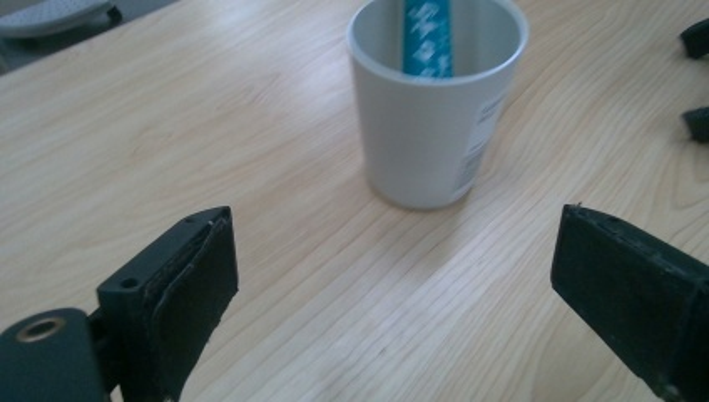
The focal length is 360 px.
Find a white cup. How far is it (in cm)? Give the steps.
Pixel: (427, 116)
Endpoints: (358, 104), (502, 104)
Size in the image = 502 − 358 = 144 px
Physical size ≈ 6.5 cm
Depth = focal length × physical size / size in the image = 360 × 6.5 / 144 = 16.2 cm
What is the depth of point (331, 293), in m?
0.194
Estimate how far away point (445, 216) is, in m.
0.215
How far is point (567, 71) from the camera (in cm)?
28.1
